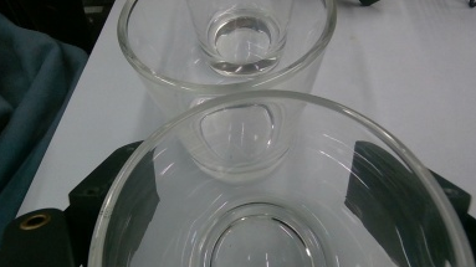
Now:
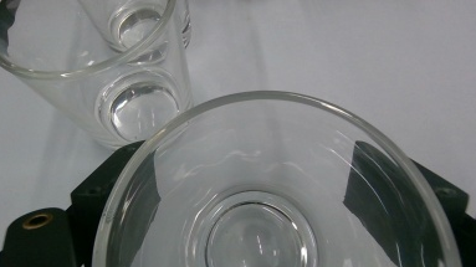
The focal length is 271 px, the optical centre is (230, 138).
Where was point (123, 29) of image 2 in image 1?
[219, 34]
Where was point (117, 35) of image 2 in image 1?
[213, 40]
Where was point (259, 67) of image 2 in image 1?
[364, 92]
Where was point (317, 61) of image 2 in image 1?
[435, 93]
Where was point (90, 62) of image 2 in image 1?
[179, 65]
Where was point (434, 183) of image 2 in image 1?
on the gripper
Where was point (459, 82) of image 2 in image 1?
out of view
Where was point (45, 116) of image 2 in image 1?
[131, 115]
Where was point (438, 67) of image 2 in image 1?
out of view
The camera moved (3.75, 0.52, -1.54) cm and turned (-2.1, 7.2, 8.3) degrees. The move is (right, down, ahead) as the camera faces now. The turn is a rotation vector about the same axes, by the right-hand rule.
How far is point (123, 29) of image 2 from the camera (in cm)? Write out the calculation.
In image 1: (219, 34)
Lens distortion: small
Corrected for the turn = (219, 34) rotated by (2.1, -7.2, -8.3) degrees = (168, 26)
Disparity in x = 168 - 123 = 45 px
Pixels from centre = 168 - 230 = -62 px
Depth = (focal length * move right - pixels from centre * move ahead) / disparity = (271 * 3.75 - (-62) * (-1.54)) / 45 = (1016.25 - 95.48) / 45 = 920.77 / 45 = 20.5 cm
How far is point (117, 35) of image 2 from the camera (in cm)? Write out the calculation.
In image 1: (213, 40)
Lens distortion: small
Corrected for the turn = (213, 40) rotated by (2.1, -7.2, -8.3) degrees = (163, 33)
Disparity in x = 163 - 117 = 46 px
Pixels from centre = 163 - 230 = -67 px
Depth = (focal length * move right - pixels from centre * move ahead) / disparity = (271 * 3.75 - (-67) * (-1.54)) / 46 = (1016.25 - 103.18) / 46 = 913.07 / 46 = 19.8 cm
